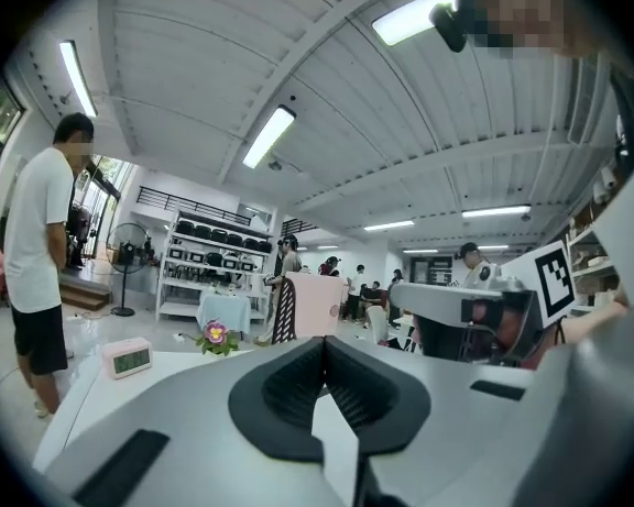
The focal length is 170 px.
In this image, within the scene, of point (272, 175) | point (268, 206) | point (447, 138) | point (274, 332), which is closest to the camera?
point (274, 332)

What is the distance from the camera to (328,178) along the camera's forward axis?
2874 millimetres

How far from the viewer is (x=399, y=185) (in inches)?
103.51

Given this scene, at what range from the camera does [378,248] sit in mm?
4756

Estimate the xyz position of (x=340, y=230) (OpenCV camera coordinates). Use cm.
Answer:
(71.4, -70.7, 496.5)

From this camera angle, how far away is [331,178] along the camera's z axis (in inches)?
112.54

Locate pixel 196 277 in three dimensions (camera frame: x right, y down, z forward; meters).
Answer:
(-2.911, 0.571, 3.500)

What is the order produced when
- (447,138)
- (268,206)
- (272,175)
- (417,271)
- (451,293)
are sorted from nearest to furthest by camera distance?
(451,293), (447,138), (272,175), (268,206), (417,271)

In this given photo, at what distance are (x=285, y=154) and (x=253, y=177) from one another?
1.084 metres

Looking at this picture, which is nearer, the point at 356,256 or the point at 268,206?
the point at 268,206

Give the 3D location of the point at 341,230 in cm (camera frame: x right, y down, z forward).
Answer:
(75.1, -71.0, 498.7)

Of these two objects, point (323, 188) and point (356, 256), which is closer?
point (323, 188)

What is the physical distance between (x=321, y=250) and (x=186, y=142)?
497.6 centimetres

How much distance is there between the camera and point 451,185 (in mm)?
2175

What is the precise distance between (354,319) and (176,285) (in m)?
4.329

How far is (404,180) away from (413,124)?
1.137 meters

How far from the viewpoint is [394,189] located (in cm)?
278.5

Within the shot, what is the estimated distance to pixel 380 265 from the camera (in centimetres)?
461.7

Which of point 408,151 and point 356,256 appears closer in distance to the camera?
point 408,151

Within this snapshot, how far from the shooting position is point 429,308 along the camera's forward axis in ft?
0.383

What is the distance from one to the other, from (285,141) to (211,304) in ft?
7.985

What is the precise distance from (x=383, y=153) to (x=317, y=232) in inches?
144.28

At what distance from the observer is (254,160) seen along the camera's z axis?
2.001m
